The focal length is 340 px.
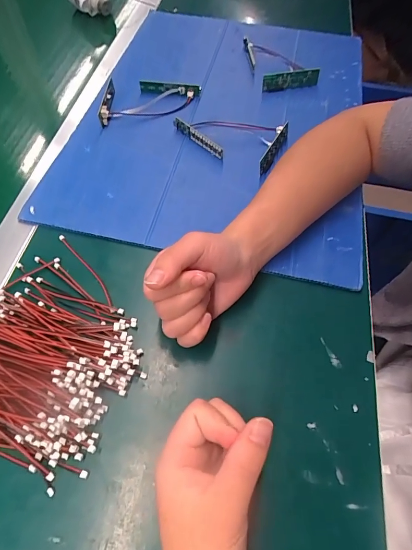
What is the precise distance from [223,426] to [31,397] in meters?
0.149

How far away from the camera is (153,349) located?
0.984ft

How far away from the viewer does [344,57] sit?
517 millimetres

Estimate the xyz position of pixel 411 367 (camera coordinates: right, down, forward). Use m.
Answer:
(0.237, 0.107, 0.392)

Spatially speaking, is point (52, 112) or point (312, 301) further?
point (52, 112)

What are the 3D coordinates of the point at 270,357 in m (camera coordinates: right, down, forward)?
(0.057, 0.072, 0.297)

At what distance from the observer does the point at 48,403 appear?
0.251 m

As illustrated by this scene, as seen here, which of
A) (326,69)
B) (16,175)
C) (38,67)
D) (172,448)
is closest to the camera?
(172,448)

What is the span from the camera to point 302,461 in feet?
0.848

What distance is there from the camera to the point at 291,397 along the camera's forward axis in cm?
28.2

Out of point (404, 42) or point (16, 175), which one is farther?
point (16, 175)

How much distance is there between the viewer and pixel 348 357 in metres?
0.299

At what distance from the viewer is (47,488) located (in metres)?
0.245

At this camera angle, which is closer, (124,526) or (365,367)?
(124,526)

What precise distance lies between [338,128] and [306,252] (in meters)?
0.133

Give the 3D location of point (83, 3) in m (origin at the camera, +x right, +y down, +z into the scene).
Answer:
(-0.202, -0.446, 0.559)

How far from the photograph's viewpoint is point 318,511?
0.242m

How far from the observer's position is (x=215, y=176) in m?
0.399

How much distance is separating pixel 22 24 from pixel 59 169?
0.841m

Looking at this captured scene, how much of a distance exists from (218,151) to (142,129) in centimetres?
11.0

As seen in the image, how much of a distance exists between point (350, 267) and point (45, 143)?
1188mm

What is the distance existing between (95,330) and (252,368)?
0.140 meters

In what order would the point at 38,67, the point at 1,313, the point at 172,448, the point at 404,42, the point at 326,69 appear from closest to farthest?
the point at 172,448
the point at 1,313
the point at 326,69
the point at 404,42
the point at 38,67
